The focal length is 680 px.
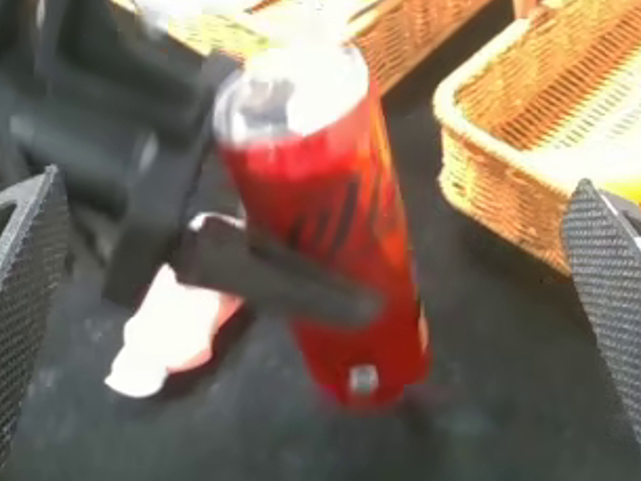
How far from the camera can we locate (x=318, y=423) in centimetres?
34.7

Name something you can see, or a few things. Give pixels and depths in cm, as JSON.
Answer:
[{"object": "pink squeeze bottle", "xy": [167, 320], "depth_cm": 37.5}]

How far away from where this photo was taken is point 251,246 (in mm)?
230

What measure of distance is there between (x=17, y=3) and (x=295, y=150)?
0.328 feet

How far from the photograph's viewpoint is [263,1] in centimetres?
55.9

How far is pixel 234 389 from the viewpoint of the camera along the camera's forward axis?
14.45 inches

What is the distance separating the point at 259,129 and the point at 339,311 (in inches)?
2.86

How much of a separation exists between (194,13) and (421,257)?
255 mm

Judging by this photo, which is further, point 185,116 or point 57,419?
point 57,419

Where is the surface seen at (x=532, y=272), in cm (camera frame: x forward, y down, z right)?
(37.7, 1.7, 11.3)

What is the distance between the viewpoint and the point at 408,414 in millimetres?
341

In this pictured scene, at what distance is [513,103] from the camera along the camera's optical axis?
16.62 inches

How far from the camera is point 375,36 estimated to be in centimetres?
44.0

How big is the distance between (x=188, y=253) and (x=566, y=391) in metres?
0.21

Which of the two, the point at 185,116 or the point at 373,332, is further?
the point at 373,332

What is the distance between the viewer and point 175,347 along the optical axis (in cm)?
36.4

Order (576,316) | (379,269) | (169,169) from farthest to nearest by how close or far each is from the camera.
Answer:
1. (576,316)
2. (379,269)
3. (169,169)

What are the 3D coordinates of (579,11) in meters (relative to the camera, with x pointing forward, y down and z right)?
(0.419, -0.137, 0.154)
